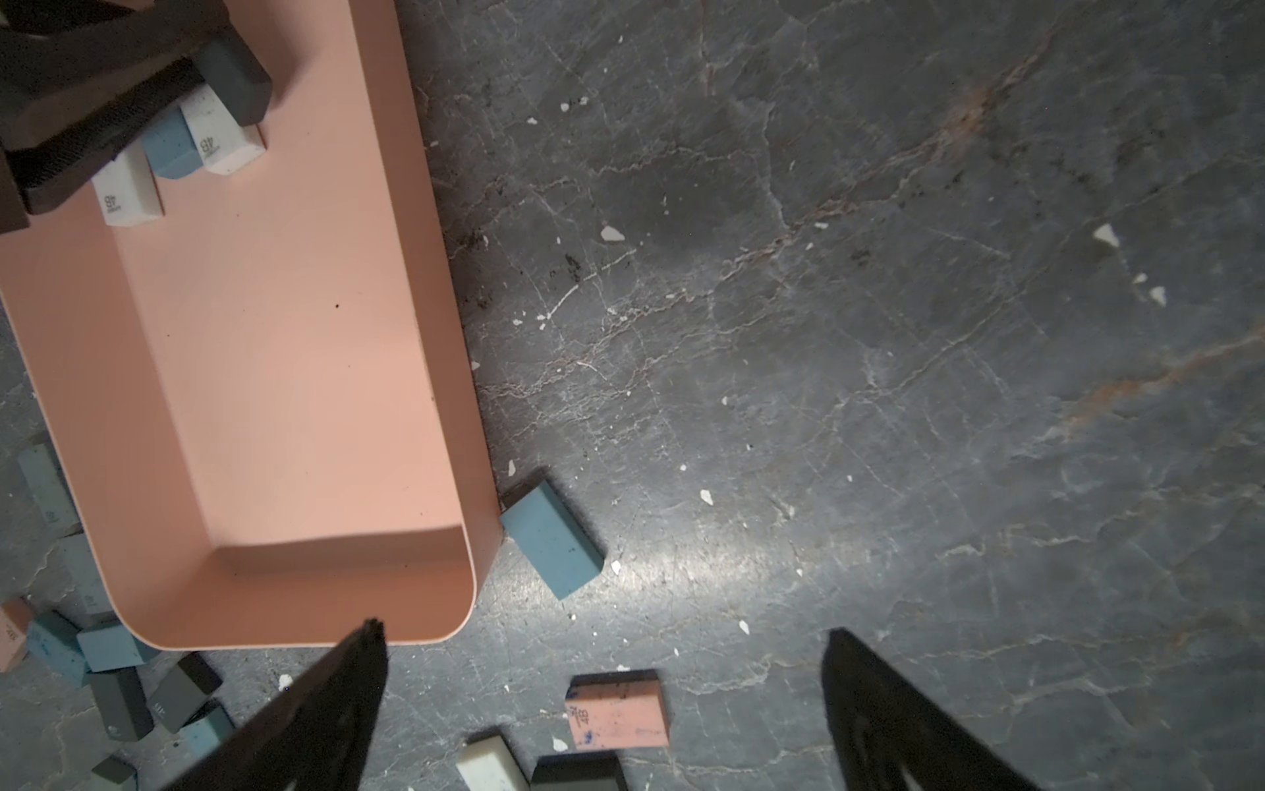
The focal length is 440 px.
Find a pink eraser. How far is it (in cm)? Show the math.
Location: (619, 712)
Endpoints: (568, 719), (665, 712)
Span in pixels = √((665 - 568)² + (719 - 712)²) = 97 px
Actual span ≈ 4.5 cm
Depth = focal length × actual span / span in pixels = 440 × 4.5 / 97 = 20.4 cm
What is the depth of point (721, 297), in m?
0.171
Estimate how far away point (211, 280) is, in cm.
20.9
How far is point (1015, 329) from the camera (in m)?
0.157
